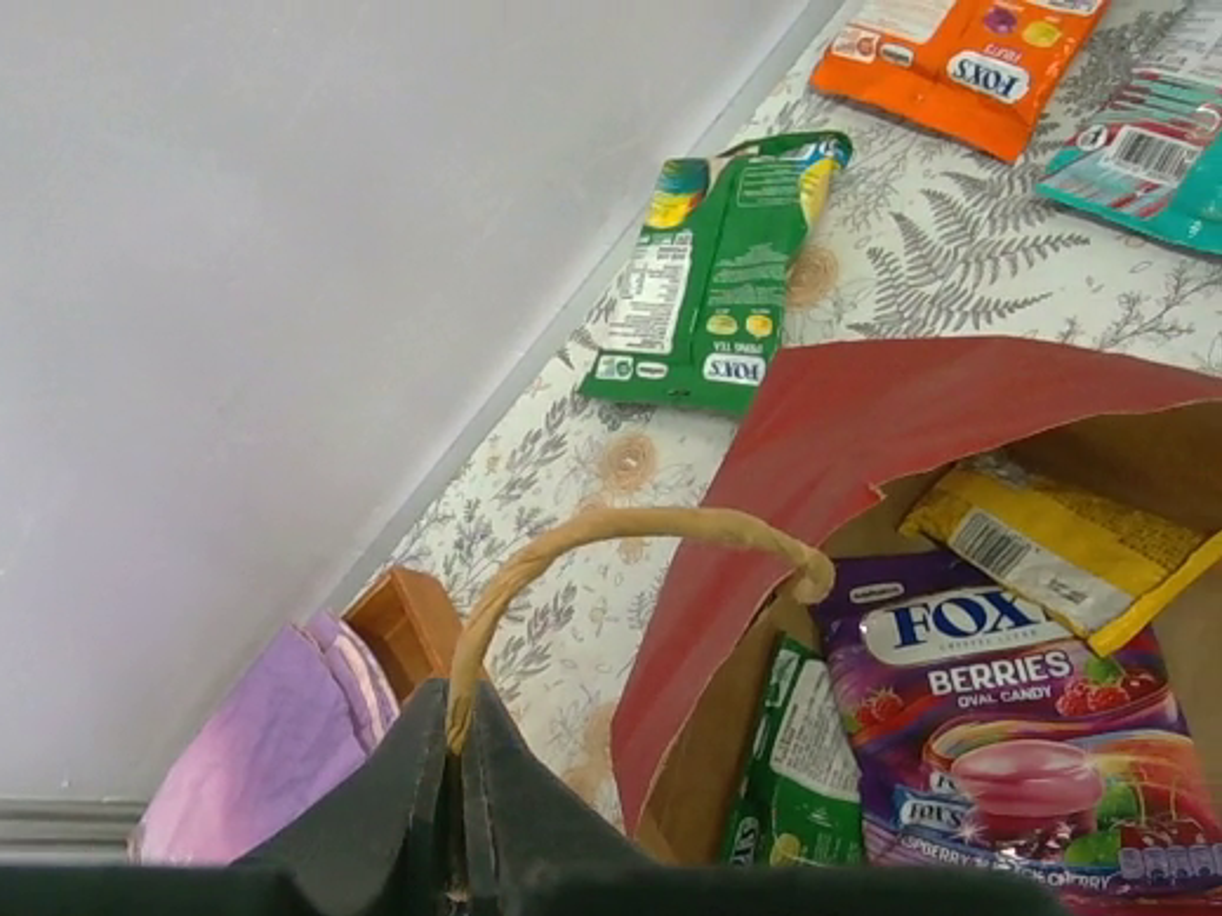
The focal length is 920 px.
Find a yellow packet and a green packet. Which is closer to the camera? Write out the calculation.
Yellow packet: at (1100, 563), depth ≈ 37.5 cm
Green packet: at (693, 335), depth ≈ 53.8 cm
Depths: 37.5 < 53.8
Closer: yellow packet
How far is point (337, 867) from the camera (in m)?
0.074
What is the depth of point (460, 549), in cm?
65.1
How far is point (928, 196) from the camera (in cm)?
49.1
